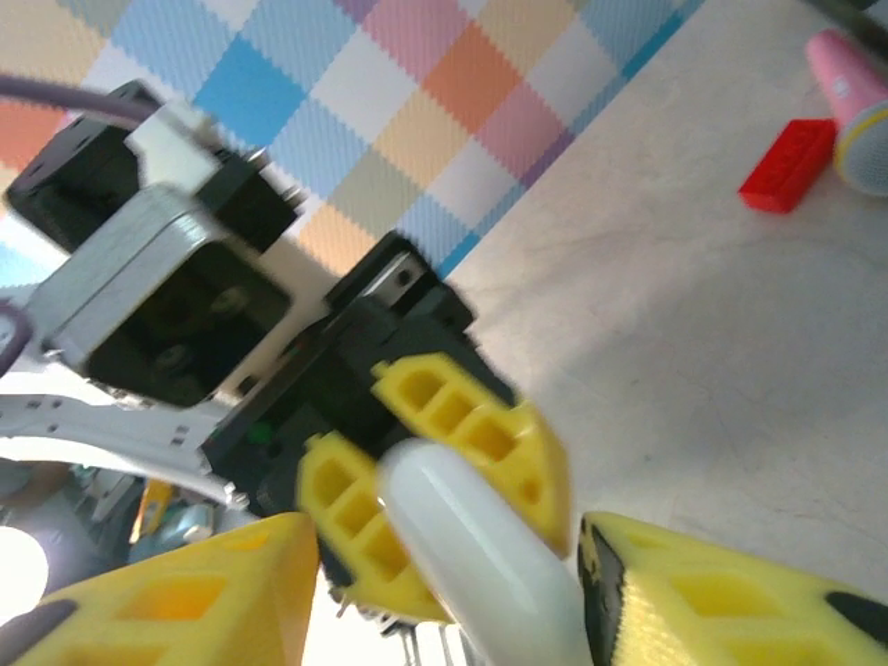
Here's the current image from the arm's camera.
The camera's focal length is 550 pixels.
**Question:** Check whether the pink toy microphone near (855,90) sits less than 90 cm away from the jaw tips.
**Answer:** Yes

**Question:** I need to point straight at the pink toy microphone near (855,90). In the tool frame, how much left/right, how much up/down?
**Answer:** Right 26.1 cm; up 6.0 cm

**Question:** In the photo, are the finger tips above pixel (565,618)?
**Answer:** Yes

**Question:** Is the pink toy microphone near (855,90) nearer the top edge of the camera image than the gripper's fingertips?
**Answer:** Yes

